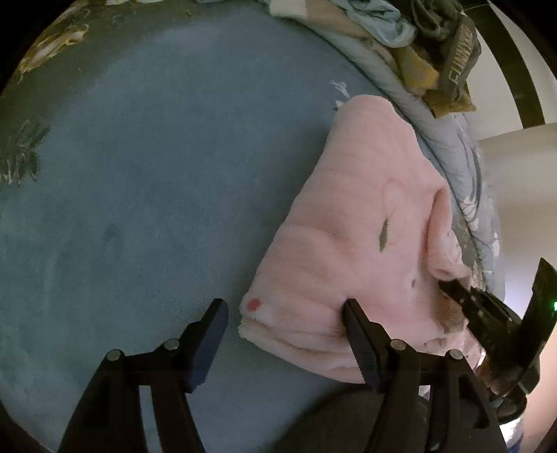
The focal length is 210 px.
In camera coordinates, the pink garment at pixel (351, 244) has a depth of 11.9 cm.
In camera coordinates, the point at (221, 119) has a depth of 17.3 cm.
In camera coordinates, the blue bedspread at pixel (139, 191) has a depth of 13.7 cm.
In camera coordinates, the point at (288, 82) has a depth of 21.6 cm.
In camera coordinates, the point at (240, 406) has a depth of 15.4 cm.
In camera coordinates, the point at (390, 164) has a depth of 14.1 cm.
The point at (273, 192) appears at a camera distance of 19.2 cm.
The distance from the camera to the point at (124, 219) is 13.0 cm.
